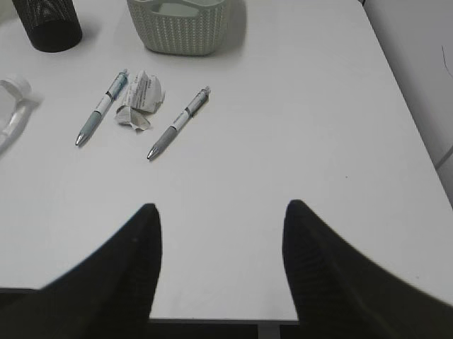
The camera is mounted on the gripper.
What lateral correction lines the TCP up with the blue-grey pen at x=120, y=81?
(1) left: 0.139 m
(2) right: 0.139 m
1

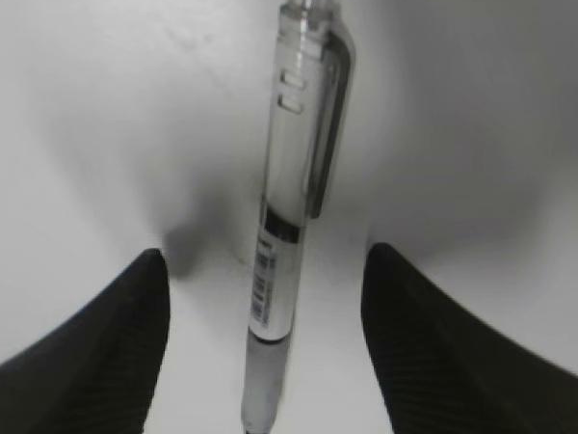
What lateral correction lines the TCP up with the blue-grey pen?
Right: 0.009 m

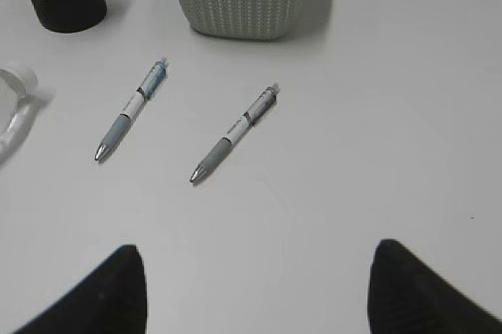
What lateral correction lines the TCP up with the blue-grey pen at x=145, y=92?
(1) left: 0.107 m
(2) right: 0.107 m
1

